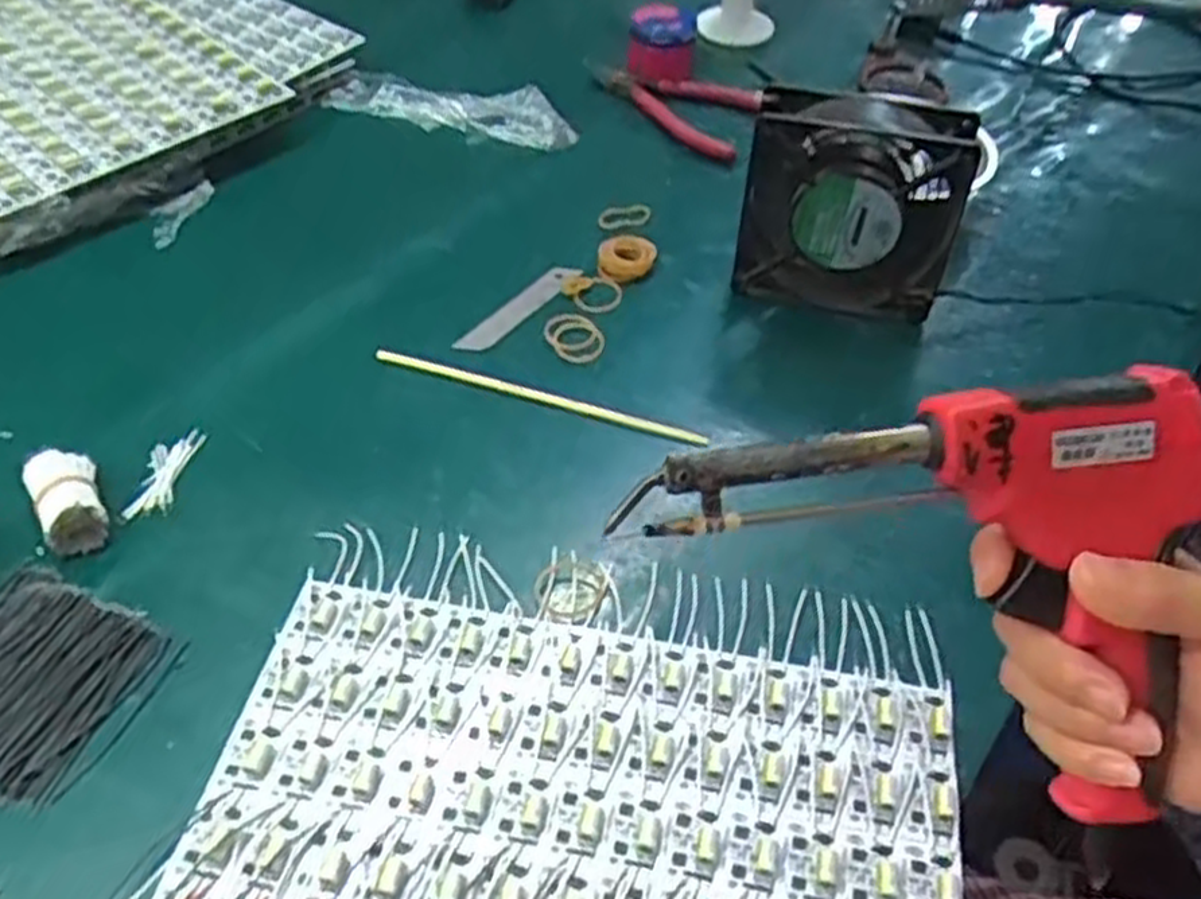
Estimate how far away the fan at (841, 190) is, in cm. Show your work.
Opposite edges: (745, 185), (962, 221)
Real size across the view ≈ 13.0 cm
Size in the image = √((962 - 745)² + (221 - 185)²) = 220 px
Focal length ≈ 1010 px
Distance = focal length · real size / size in the image = 1010 · 13.0 / 220 = 59.7 cm
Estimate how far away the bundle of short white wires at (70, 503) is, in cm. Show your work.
Opposite edges: (51, 448), (84, 555)
Real size across the view ≈ 5.4 cm
Size in the image = √((84 - 51)² + (555 - 448)²) = 112 px
Distance = focal length · real size / size in the image = 1010 · 5.4 / 112 = 48.7 cm
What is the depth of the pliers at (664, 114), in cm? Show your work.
Opposite edges: (587, 68), (763, 98)
Real size across the view ≈ 14.3 cm
Size in the image = √((763 - 587)² + (98 - 68)²) = 179 px
Distance = focal length · real size / size in the image = 1010 · 14.3 / 179 = 80.7 cm
